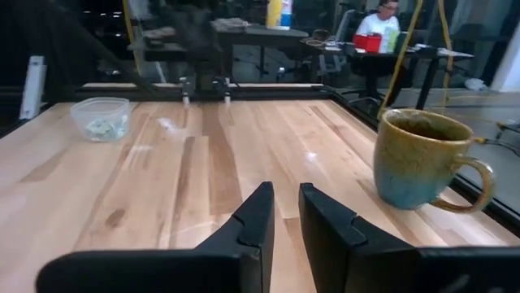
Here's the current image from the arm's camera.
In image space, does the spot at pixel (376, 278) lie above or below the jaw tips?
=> below
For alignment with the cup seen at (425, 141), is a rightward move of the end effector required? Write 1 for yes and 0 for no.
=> 1
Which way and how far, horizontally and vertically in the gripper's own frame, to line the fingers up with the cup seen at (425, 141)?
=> right by 16.4 cm, then down by 3.7 cm
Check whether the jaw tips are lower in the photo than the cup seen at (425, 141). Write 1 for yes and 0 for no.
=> 1
